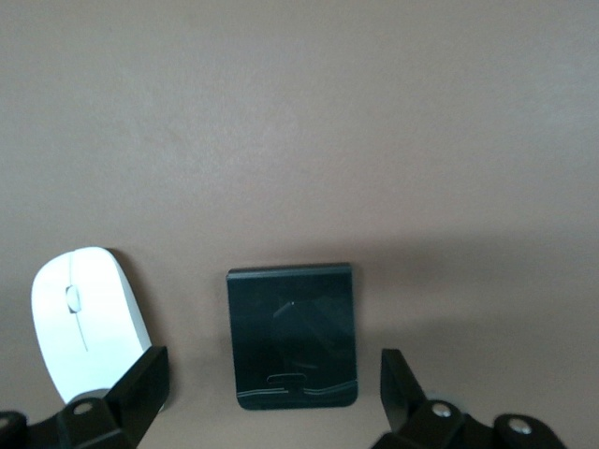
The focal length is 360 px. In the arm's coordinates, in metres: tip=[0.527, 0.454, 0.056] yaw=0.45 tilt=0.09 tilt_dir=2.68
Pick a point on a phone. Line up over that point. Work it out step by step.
Phone: at (292, 337)
Spot straight below the gripper: (286, 326)
Offset right in the picture ≈ 0.004 m
Offset up in the picture ≈ -0.006 m
Picture right, in the arm's axes = (cos(yaw), sin(yaw)) = (cos(0.45), sin(0.45)) = (0.900, 0.435)
Picture up, in the arm's axes = (-sin(yaw), cos(yaw)) = (-0.435, 0.900)
Move = offset right * picture right + offset up * picture up = 0.004 * (0.900, 0.435) + (-0.006) * (-0.435, 0.900) = (0.006, -0.004) m
Goal = tip + move = (0.527, 0.454) + (0.006, -0.004) = (0.533, 0.450) m
Distance to move = sqrt(0.006^2 + (-0.004)^2) = 0.007 m
Lined up before moving (within 0.02 m)? 0.007 < 0.02, so yes
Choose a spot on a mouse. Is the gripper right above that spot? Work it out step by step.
Mouse: at (89, 323)
Spot straight below the gripper: (286, 326)
Offset right in the picture ≈ -0.109 m
Offset up in the picture ≈ 0.006 m
Picture right, in the arm's axes = (cos(yaw), sin(yaw)) = (cos(0.45), sin(0.45)) = (0.900, 0.435)
Picture up, in the arm's axes = (-sin(yaw), cos(yaw)) = (-0.435, 0.900)
Move = offset right * picture right + offset up * picture up = -0.109 * (0.900, 0.435) + 0.006 * (-0.435, 0.900) = (-0.101, -0.042) m
Goal = tip + move = (0.527, 0.454) + (-0.101, -0.042) = (0.426, 0.412) m
Distance to move = sqrt((-0.101)^2 + (-0.042)^2) = 0.109 m
Lined up (within 0.02 m)? 0.109 >= 0.02, so no
